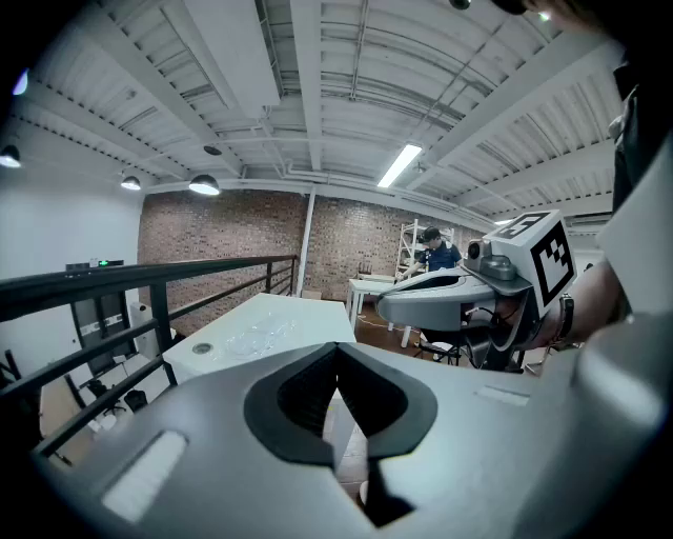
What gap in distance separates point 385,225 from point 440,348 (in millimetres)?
2826

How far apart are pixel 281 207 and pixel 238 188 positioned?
3.974 feet

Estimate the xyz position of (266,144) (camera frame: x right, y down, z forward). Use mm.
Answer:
(-1222, -2124, 2277)

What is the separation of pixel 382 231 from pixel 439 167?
1.739 m

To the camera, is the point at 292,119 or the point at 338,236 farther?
the point at 338,236

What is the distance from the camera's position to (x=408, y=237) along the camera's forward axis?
3.474 metres

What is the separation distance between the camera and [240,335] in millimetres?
511

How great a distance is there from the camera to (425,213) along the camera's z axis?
3.459 metres

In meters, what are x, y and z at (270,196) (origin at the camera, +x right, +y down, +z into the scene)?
(-1.471, -1.556, 3.283)

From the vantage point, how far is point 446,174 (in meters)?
2.564

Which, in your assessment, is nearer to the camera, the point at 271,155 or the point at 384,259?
the point at 271,155

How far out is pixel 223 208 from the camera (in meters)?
3.214

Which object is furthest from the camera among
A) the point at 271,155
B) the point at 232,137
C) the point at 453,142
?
the point at 271,155

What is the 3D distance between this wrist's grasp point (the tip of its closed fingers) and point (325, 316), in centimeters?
75.9

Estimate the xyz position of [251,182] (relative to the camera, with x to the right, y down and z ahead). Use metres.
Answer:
(-1.919, -1.886, 3.150)

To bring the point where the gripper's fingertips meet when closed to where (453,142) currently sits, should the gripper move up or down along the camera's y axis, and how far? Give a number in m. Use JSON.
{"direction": "up", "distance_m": 1.671}

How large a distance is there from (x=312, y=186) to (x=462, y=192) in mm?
3510

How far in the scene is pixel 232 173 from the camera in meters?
3.195

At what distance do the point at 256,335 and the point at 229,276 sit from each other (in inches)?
139.80

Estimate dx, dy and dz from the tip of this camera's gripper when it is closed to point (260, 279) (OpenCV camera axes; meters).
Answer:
(-0.789, 0.094, 1.438)

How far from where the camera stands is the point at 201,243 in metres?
3.221

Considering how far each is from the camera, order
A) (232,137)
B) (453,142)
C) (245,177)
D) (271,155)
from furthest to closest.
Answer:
(245,177), (271,155), (232,137), (453,142)

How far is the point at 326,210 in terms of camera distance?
337.1 cm

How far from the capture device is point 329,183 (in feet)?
10.614

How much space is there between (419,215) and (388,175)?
184.9 centimetres

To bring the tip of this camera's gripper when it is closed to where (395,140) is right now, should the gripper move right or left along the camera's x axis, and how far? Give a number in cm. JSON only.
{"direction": "right", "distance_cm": 91.7}

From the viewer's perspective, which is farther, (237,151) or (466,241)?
(466,241)
